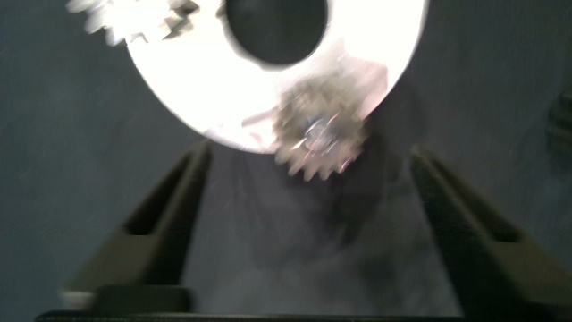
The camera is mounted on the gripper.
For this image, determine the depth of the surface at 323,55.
14.4 centimetres

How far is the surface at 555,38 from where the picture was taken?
14.8 centimetres

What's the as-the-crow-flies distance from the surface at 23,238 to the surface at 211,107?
15.6 centimetres

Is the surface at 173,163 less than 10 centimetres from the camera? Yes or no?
No

